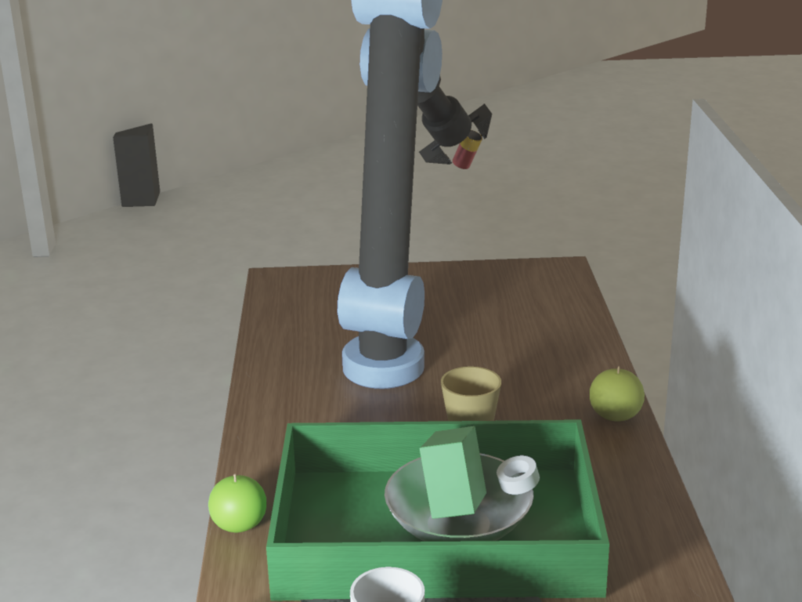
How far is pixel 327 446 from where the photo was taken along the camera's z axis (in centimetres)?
162.5

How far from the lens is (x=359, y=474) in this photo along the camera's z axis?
1.636m

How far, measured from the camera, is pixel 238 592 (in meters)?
1.432

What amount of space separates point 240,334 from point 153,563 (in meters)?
0.726

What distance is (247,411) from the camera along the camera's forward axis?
1789 millimetres

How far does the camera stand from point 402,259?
180.3 centimetres

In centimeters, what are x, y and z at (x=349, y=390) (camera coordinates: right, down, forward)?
(-7.6, 13.2, 183.8)

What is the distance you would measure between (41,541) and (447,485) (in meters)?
1.390

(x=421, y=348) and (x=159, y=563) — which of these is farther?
(x=159, y=563)

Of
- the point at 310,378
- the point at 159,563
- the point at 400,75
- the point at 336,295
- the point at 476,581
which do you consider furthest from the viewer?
the point at 159,563

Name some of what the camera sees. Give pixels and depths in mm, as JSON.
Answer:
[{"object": "battery", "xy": [467, 150], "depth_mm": 2129}]

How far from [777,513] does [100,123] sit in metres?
2.923

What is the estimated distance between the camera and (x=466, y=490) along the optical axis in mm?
1467

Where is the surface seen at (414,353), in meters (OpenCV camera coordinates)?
(0.020, 0.079, 1.862)

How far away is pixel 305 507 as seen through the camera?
1.573m

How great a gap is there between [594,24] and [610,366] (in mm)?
4043

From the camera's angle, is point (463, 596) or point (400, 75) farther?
point (400, 75)

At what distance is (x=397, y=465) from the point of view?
163.7 centimetres
